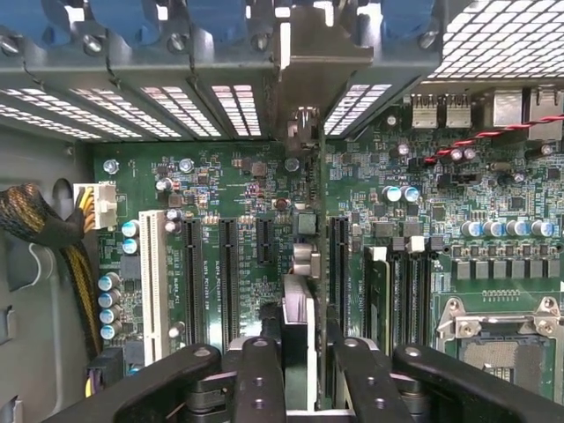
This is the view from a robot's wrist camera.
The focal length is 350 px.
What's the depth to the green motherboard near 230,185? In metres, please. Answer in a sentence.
I'd say 0.195m.
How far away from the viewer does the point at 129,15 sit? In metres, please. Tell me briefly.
Looks like 0.073m.
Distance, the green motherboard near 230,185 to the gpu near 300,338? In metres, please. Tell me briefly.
Just about 0.102m.
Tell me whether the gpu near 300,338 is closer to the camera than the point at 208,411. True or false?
false
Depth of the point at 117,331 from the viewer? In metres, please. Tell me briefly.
Roughly 0.193m from the viewpoint.
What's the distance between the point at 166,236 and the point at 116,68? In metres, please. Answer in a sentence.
My estimate is 0.121m.
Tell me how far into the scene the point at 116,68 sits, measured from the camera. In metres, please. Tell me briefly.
About 0.085m.
